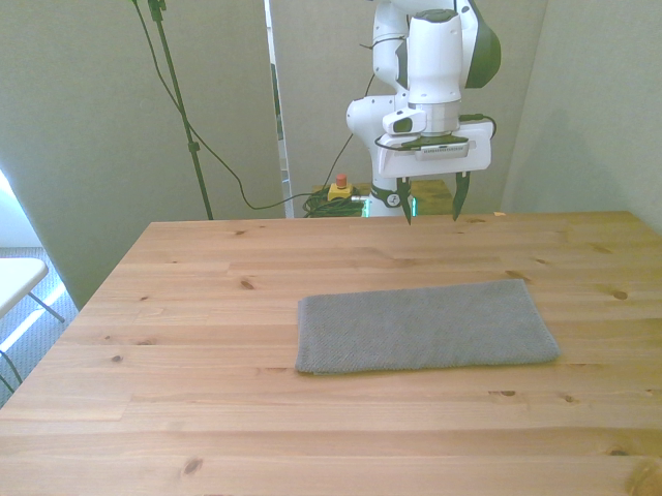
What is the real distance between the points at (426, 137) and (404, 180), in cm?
8.5
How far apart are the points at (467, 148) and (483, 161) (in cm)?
3.9
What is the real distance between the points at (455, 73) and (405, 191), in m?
0.210
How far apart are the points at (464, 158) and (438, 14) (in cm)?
23.0
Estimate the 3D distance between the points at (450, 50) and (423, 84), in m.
0.059
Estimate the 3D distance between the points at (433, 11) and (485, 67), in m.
0.136
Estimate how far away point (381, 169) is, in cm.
70.9
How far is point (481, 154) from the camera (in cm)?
69.8
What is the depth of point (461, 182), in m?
0.729
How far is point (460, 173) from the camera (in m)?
0.721
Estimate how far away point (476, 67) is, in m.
0.684
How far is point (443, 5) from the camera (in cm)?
77.4
